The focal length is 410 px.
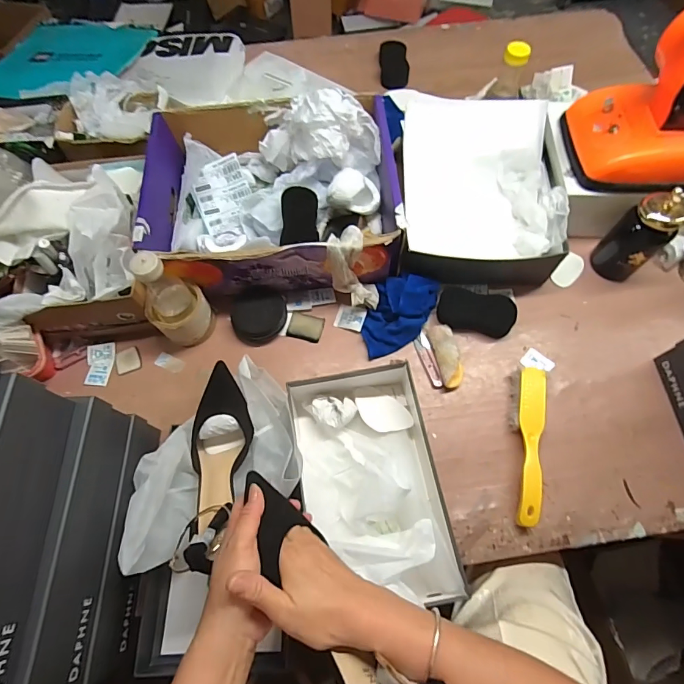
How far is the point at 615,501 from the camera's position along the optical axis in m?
0.587

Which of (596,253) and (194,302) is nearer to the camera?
(194,302)

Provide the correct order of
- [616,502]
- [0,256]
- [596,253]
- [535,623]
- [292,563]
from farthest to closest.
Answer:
[596,253] → [0,256] → [616,502] → [535,623] → [292,563]

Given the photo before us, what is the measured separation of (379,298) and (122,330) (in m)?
0.439

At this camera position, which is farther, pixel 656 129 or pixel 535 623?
pixel 656 129

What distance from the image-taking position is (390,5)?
200.7 cm

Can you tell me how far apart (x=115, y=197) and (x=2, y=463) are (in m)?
0.434

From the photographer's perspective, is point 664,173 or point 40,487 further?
point 664,173

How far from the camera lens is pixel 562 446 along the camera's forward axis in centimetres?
62.1

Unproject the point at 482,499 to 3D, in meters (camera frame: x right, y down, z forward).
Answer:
(0.202, 0.226, 0.590)

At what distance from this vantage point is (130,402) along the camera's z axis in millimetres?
672

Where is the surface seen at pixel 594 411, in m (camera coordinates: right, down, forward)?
(0.394, 0.108, 0.640)

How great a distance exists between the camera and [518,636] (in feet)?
1.569

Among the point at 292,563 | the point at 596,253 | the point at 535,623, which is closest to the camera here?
the point at 292,563

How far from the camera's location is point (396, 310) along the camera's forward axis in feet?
2.209

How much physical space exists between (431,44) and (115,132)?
788 mm

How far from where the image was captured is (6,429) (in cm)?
37.0

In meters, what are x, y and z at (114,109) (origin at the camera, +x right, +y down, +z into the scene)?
(-0.444, -0.455, 0.801)

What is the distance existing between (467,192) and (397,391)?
0.394 metres

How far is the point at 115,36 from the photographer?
101.6 cm

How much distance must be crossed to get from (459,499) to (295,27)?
223.0cm

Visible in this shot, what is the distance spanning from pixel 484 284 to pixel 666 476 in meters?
0.395

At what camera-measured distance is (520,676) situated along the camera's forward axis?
0.945ft
